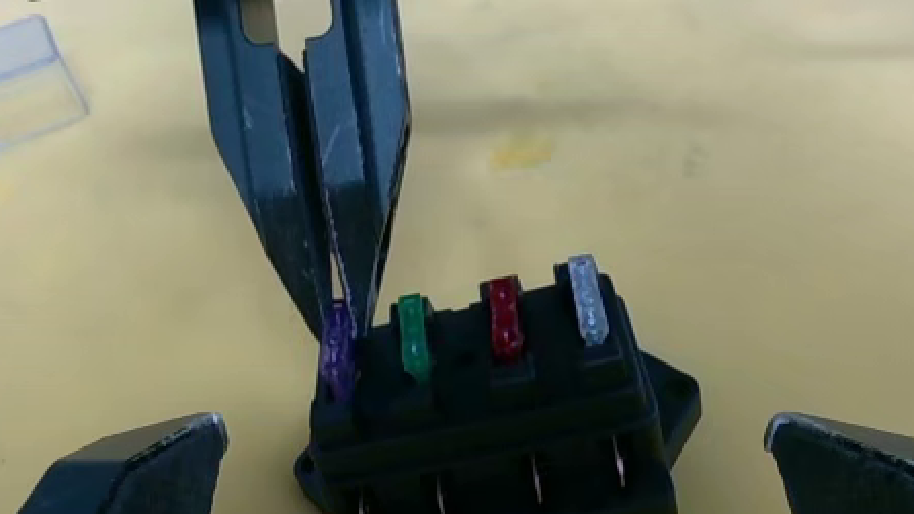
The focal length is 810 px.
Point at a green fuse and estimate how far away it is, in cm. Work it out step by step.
Location: (412, 326)
Edge pixels: (410, 295), (418, 381)
Span in pixels = sqrt((418 - 410)^2 + (381 - 295)^2) = 86 px
Real span: about 1.6 cm
Distance = focal length * real span / span in pixels = 810 * 1.6 / 86 = 15.1 cm
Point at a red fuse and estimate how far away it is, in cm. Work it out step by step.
Location: (505, 289)
Edge pixels: (502, 279), (509, 363)
Span in pixels = sqrt((509 - 502)^2 + (363 - 279)^2) = 84 px
Real span: about 1.6 cm
Distance = focal length * real span / span in pixels = 810 * 1.6 / 84 = 15.4 cm
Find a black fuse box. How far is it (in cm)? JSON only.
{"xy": [490, 457], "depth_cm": 14.1}
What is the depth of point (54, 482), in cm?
7.6
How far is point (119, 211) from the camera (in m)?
0.23
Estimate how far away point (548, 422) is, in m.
0.14
